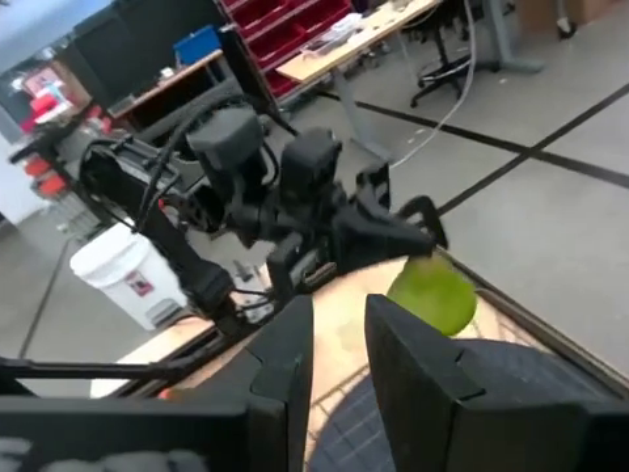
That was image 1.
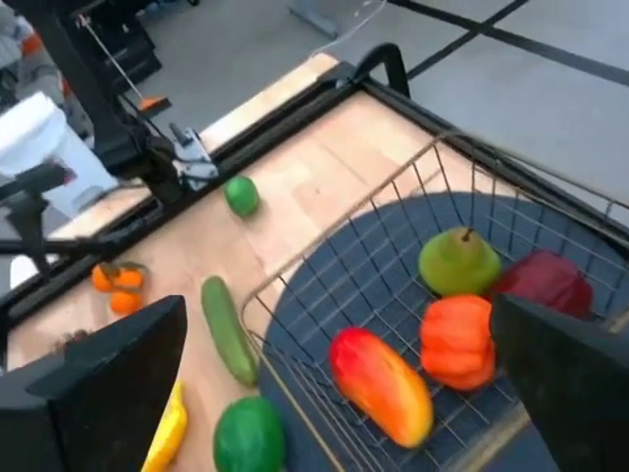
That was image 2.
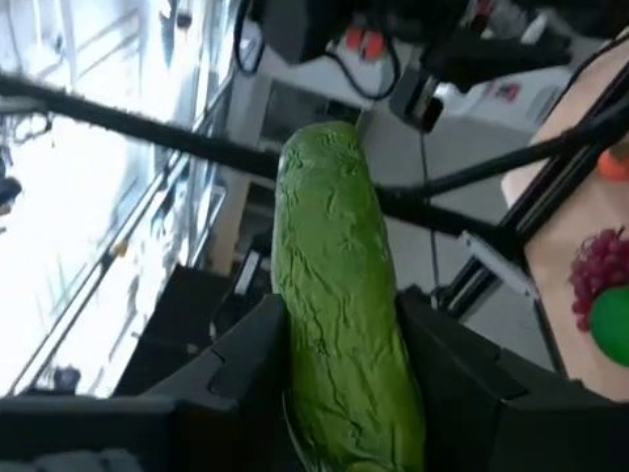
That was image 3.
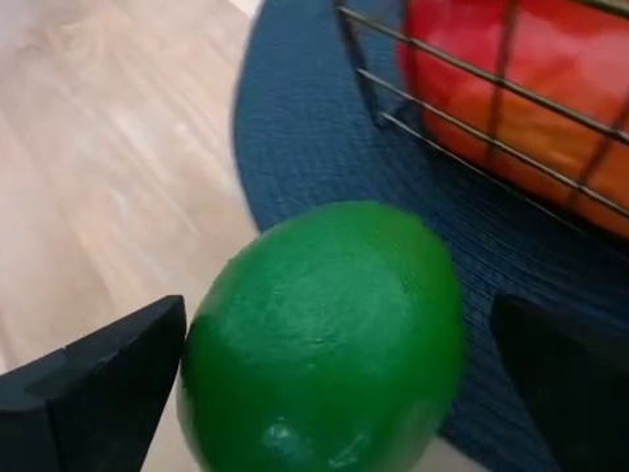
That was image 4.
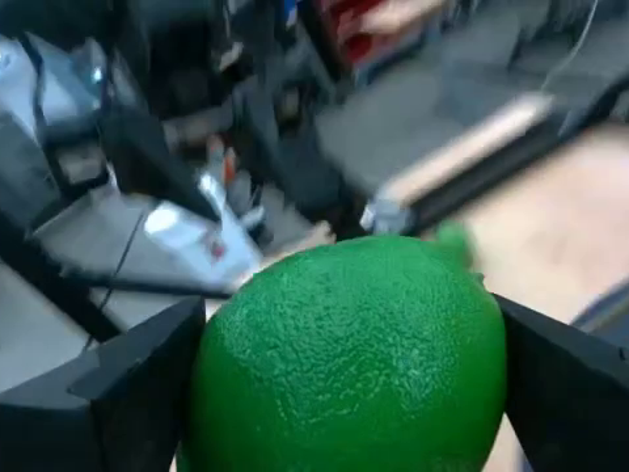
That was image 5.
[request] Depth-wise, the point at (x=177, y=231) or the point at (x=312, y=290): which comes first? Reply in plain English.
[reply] Of the point at (x=177, y=231) and the point at (x=312, y=290), the one in front from the camera's view is the point at (x=312, y=290).
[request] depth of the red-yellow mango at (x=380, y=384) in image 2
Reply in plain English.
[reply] The red-yellow mango at (x=380, y=384) in image 2 sits 0.36 m from the camera.
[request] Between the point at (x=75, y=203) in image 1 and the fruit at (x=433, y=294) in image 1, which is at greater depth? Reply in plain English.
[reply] When the point at (x=75, y=203) in image 1 and the fruit at (x=433, y=294) in image 1 are compared by camera distance, the farther is the point at (x=75, y=203) in image 1.
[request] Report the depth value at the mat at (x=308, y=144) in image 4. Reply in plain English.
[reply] Relative to the camera, the mat at (x=308, y=144) in image 4 sits at a depth of 0.18 m.
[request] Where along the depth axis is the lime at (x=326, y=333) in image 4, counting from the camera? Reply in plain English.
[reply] The image puts the lime at (x=326, y=333) in image 4 at a depth of 0.08 m.
